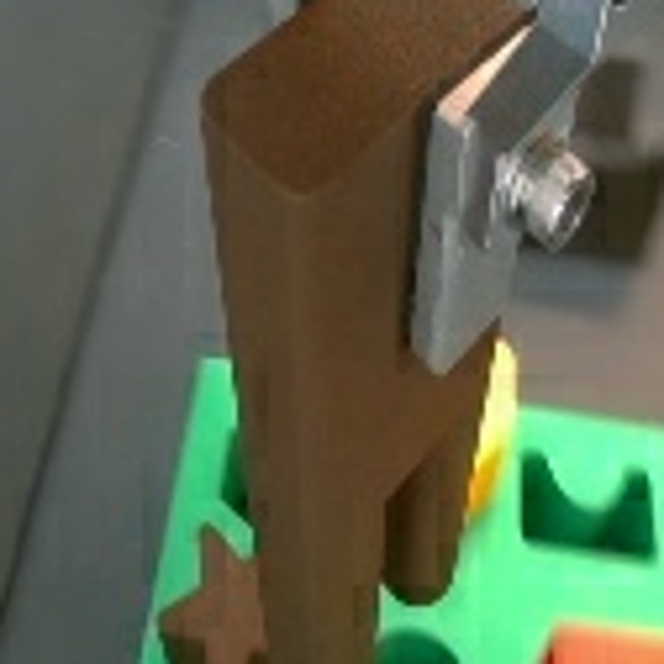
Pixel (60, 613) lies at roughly 39.2 cm from the camera.
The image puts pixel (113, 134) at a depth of 52.6 cm.
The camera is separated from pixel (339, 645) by 20.4 cm.
